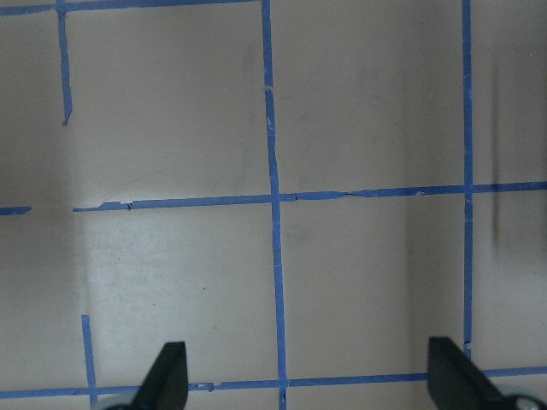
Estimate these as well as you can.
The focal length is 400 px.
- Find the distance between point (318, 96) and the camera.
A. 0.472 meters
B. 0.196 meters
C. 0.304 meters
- A.
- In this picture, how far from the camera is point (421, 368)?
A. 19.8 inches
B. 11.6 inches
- A.
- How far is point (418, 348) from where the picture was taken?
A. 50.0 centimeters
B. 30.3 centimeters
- A.
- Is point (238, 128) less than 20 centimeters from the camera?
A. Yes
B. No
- B.
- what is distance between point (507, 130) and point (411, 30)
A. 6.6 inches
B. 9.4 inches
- A.
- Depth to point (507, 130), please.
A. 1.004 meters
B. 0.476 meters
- B.
